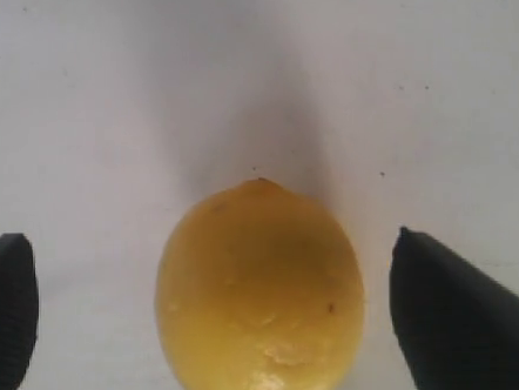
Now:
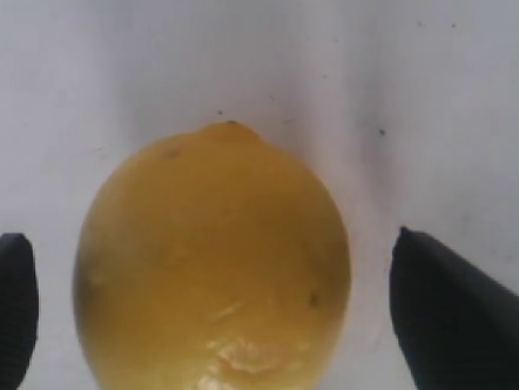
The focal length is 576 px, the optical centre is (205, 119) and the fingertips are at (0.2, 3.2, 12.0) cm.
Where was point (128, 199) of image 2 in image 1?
[188, 244]
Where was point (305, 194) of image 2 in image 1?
[321, 230]
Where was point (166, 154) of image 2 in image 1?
[213, 209]
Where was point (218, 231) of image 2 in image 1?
[252, 262]
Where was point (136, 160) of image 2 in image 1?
[192, 215]
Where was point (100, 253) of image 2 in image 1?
[173, 287]
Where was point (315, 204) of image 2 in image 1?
[329, 238]
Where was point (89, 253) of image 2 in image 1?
[165, 287]
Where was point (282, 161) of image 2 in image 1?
[298, 207]
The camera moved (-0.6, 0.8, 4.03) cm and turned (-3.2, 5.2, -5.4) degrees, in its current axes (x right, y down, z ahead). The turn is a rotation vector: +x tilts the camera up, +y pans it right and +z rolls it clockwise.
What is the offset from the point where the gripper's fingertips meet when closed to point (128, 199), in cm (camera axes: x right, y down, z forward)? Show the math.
Same point in image 1: (188, 244)
Lens distortion: small
Corrected for the turn = (188, 244) rotated by (3.2, -5.2, 5.4) degrees = (126, 207)
Shift in y = 207 - 199 = 8 px, too small to triangulate
Depth by eye ~ 10.1 cm
Right of the camera = (x - centre x) * depth / focal length = (128 - 205) * 10.1 / 576 = -1.4 cm
Down from the camera = (y - centre y) * depth / focal length = (199 - 119) * 10.1 / 576 = 1.4 cm
From the fingertips = (right, down, depth) - fingertips = (-1.4, 1.4, 10.1) - (0.2, 3.2, 12.0) = (-1.6, -1.8, -1.9) cm
Between the fingers? no
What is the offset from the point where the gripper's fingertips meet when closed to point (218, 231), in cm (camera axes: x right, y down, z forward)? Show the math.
Same point in image 1: (252, 262)
Lens distortion: small
Corrected for the turn = (252, 262) rotated by (3.2, -5.2, 5.4) degrees = (187, 229)
Shift in x = 187 - 218 = -31 px
Pixels from centre = 187 - 205 = -18 px
Depth = (focal length * move right - pixels from centre * move ahead) / shift = (576 * (-0.6) - (-18) * 4.03) / (-31) = (-345.6 - (-72.54)) / (-31) = -273.06 / (-31) = 8.8 cm
Right of the camera = (x - centre x) * depth / focal length = (218 - 205) * 8.8 / 576 = 0.2 cm
Down from the camera = (y - centre y) * depth / focal length = (231 - 119) * 8.8 / 576 = 1.7 cm
From the fingertips = (right, down, depth) - fingertips = (0.2, 1.7, 8.8) - (0.2, 3.2, 12.0) = (0.0, -1.5, -3.2) cm
Between the fingers? no
